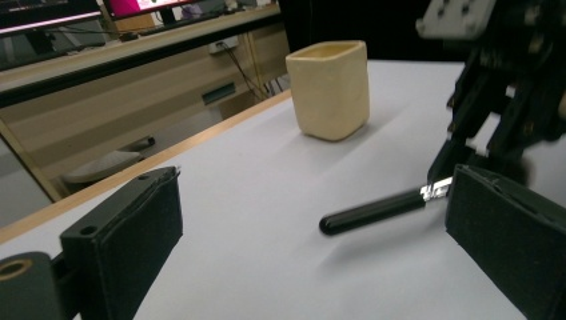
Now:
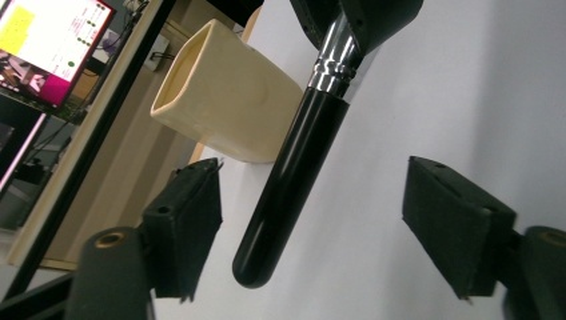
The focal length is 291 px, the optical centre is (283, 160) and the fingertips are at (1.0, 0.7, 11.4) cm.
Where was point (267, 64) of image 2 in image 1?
[366, 84]
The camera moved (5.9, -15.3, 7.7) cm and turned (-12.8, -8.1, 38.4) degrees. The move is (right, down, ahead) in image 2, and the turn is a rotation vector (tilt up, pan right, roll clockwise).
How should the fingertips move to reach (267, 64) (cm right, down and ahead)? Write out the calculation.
Same point in image 1: (366, 84)
Lens distortion: small
Without the rotation = (366, 84) rotated by (12.8, 8.1, -38.4) degrees = (321, -48)
Parallax in y = -48 - 64 = -112 px
Pixels from centre = -48 - 160 = -208 px
Depth = (focal length * move down - pixels from centre * move ahead) / parallax = (291 * (-15.3) - (-208) * 7.7) / (-112) = (-4452.3 - (-1601.6)) / (-112) = -2850.7 / (-112) = 25.5 cm
Right of the camera = (x - centre x) * depth / focal length = (267 - 283) * 25.5 / 291 = -1.4 cm
Down from the camera = (y - centre y) * depth / focal length = (64 - 160) * 25.5 / 291 = -8.4 cm
Offset = (right, down, depth) - fingertips = (-1.4, -8.4, 25.5) - (1.0, 0.7, 11.4) = (-2.4, -9.1, 14.1) cm
Between the fingers? no
